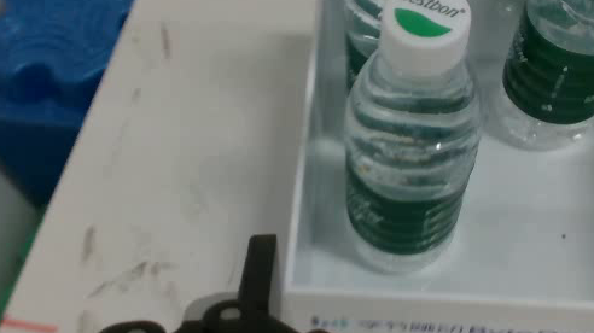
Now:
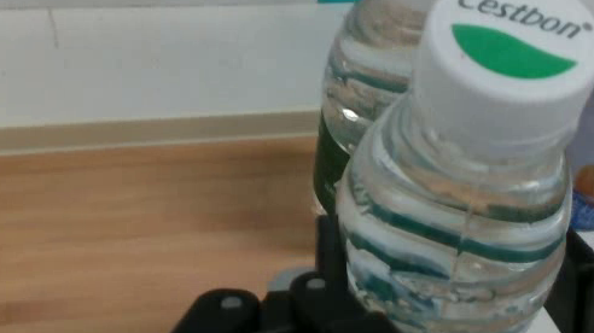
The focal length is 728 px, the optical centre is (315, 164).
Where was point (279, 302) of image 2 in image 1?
on the gripper
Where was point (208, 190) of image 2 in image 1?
out of view
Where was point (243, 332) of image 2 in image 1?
on the gripper
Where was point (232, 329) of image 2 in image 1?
on the gripper
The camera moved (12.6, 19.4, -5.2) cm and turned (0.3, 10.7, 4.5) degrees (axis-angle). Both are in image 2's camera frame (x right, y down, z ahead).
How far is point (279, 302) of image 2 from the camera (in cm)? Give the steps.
Match in image 1: it moves with the camera, so can't triangulate
Estimated depth ~ 15.1 cm
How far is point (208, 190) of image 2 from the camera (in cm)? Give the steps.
Match in image 1: out of view, so can't triangulate
Estimated depth ~ 37.9 cm
